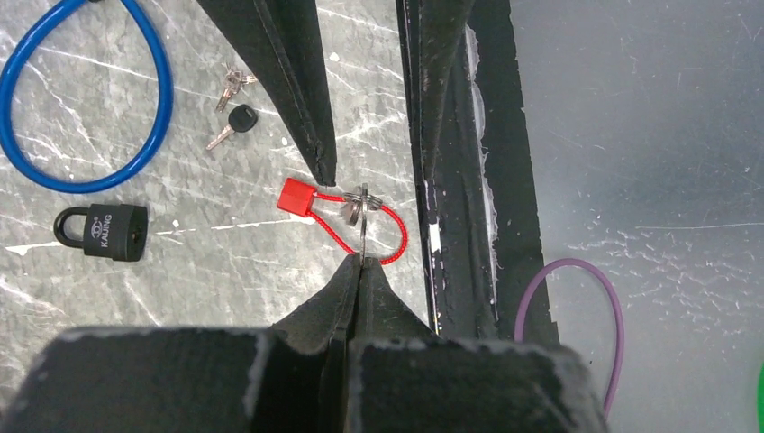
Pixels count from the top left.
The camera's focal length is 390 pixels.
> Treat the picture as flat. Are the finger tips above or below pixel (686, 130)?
below
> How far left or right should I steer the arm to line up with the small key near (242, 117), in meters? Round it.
0.14 meters to the left
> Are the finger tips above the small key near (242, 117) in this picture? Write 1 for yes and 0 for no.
0
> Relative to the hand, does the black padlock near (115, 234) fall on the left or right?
left
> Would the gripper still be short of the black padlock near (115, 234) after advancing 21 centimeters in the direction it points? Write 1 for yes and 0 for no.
0
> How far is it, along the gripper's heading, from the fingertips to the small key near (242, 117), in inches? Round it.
10 inches
